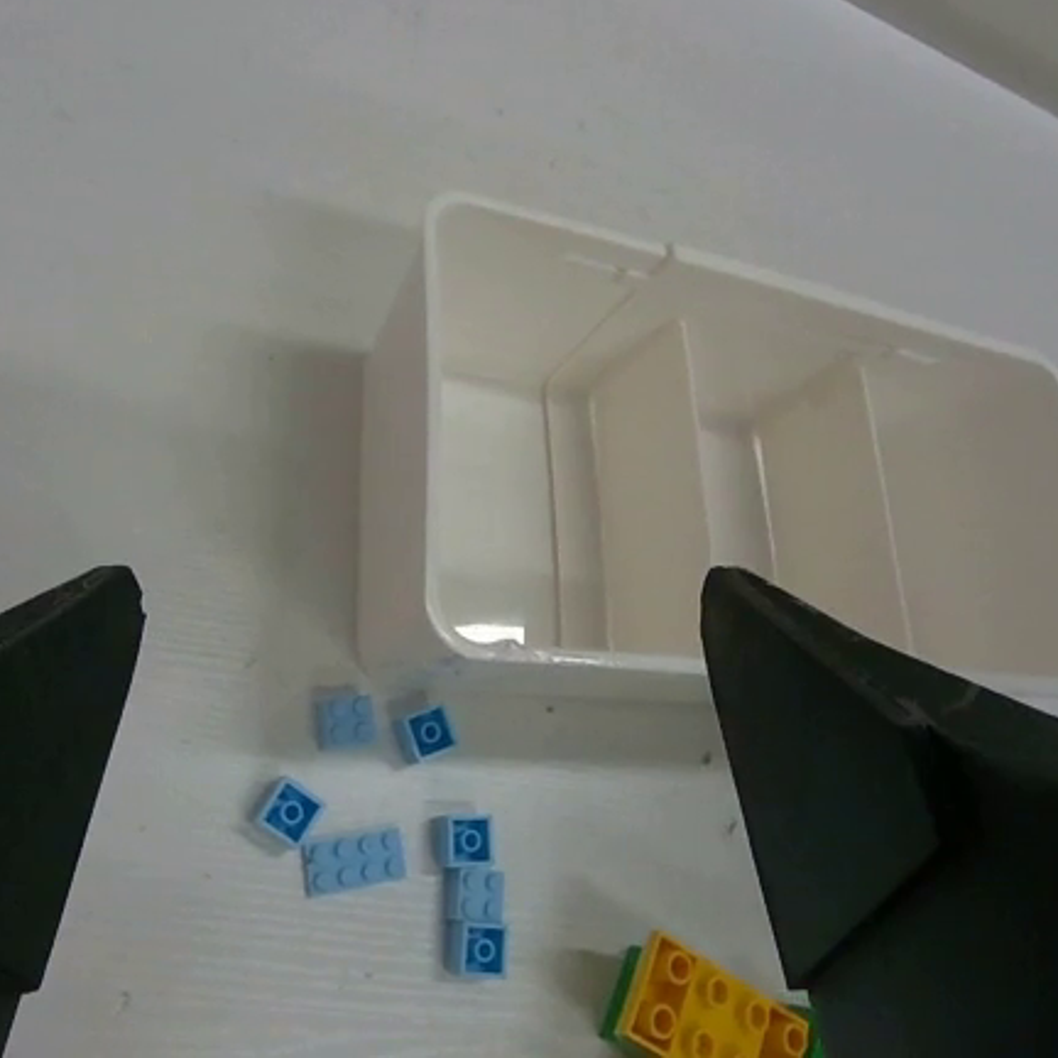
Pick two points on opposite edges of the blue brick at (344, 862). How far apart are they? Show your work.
Real size ≈ 3.2 cm
Edges: (305, 871), (404, 851)
Apparent size = √((404 − 305)² + (871 − 851)²) = 101 px
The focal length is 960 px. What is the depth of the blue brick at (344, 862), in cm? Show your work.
Depth = focal length × real size ÷ apparent size = 960 × 3.2 ÷ 101 = 30.4 cm
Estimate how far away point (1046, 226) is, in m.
0.615
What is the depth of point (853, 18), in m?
0.598
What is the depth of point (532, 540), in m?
0.365
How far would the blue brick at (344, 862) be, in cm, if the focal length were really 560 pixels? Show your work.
Depth = focal length × real size ÷ apparent size = 560 × 3.2 ÷ 101 = 17.7 cm
